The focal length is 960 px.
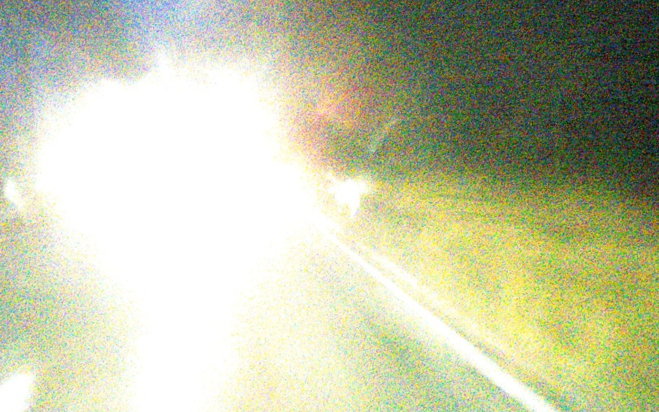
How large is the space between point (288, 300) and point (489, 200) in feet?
52.9

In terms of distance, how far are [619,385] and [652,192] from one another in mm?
13109

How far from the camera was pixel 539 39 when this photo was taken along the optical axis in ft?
79.0

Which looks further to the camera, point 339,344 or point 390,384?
point 339,344

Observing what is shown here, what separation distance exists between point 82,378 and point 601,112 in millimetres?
16377

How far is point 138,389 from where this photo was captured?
6.60m

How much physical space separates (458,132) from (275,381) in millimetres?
29347

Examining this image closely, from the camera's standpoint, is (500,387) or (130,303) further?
(130,303)

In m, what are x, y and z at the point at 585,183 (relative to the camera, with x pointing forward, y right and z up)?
(21.44, 5.58, 0.48)

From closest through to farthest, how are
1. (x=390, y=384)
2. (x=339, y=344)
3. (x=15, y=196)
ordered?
(x=390, y=384) → (x=339, y=344) → (x=15, y=196)

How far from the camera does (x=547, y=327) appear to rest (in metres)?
8.16

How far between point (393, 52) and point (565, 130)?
20.3 meters

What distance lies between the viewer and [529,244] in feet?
50.0

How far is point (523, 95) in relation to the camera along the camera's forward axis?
1020 inches

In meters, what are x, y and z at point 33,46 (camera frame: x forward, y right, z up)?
(46.24, -14.52, 7.46)

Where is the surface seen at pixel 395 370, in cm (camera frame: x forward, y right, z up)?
(759, 51, -122)

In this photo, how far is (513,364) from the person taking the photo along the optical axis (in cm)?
764

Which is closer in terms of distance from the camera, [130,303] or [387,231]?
[130,303]

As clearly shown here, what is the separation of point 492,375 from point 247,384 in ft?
6.41

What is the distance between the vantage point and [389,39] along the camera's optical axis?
4143 centimetres

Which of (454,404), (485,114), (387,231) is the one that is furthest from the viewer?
(485,114)

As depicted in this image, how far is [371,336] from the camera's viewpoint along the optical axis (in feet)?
29.6

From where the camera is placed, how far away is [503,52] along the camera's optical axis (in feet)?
86.0
